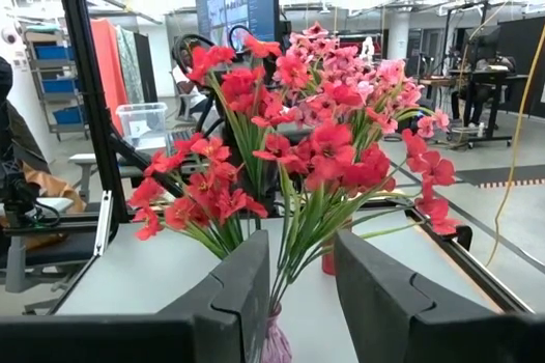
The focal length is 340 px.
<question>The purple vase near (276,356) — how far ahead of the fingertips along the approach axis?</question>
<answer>21.3 cm in the pointing direction.</answer>
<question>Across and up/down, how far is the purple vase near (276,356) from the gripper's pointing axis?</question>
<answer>Move the gripper 0.4 cm to the left and 27.8 cm down.</answer>
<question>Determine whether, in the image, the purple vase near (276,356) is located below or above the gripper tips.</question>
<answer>In the image, the purple vase near (276,356) is below the gripper tips.</answer>
